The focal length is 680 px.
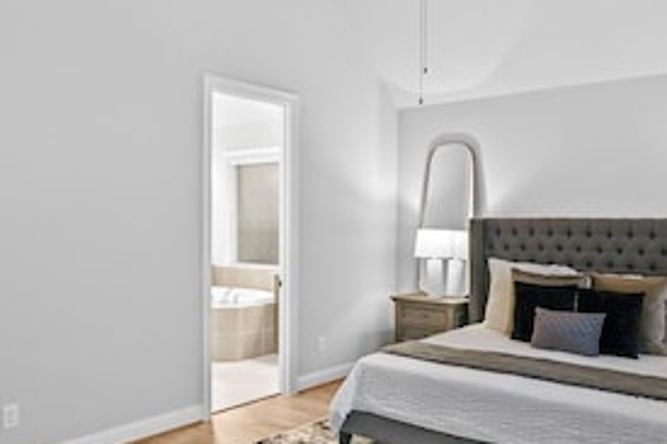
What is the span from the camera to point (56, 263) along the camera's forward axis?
354 cm

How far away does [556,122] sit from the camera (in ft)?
16.3

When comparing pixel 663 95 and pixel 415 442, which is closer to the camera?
pixel 415 442

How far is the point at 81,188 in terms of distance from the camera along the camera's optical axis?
143 inches

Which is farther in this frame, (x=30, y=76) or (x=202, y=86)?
(x=202, y=86)

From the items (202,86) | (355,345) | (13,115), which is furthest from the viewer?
(355,345)

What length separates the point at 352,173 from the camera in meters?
5.42

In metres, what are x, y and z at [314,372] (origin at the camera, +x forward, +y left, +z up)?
(5.11, 0.14, -1.12)

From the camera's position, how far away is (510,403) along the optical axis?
3.09 meters

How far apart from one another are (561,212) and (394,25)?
6.11ft

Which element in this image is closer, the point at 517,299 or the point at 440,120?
the point at 517,299

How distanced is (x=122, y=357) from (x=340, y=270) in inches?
77.6

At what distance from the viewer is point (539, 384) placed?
3160mm

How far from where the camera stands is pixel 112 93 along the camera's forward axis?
3.74 metres

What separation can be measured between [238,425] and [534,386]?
6.30ft

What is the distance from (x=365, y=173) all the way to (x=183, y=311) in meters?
2.06

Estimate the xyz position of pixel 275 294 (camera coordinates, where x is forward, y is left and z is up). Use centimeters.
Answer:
(649, 55, -69)

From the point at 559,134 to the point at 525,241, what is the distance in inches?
32.3

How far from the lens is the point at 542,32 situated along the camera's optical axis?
458 centimetres

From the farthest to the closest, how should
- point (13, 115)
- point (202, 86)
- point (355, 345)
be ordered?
point (355, 345), point (202, 86), point (13, 115)

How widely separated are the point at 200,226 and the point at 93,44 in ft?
3.94

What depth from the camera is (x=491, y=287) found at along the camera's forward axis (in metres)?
4.76

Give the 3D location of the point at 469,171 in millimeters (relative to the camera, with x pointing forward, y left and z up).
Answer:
(5455, -1097, 413)
